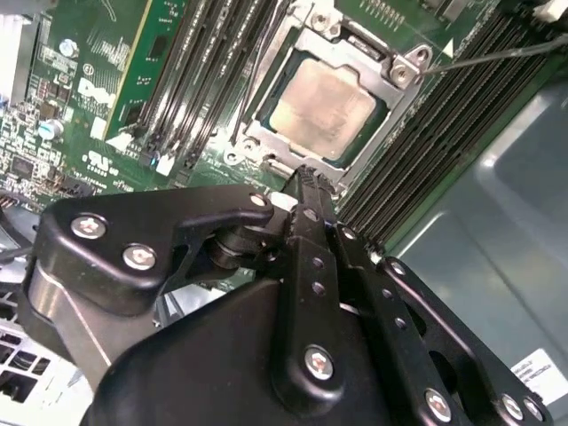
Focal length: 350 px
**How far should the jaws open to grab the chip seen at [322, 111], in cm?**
4.3 cm.

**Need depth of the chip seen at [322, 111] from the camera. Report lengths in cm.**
17.5 cm.

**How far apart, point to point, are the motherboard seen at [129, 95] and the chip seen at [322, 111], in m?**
0.090 m.

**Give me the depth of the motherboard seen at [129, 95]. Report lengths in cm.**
15.3 cm.

